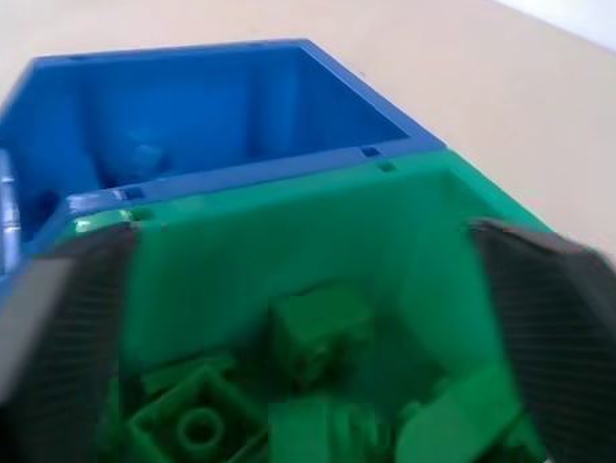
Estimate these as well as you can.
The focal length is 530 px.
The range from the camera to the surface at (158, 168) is 10.9 inches.
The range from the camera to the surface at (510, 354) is 3.6 inches.
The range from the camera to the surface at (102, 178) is 10.4 inches.
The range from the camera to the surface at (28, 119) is 9.2 inches.
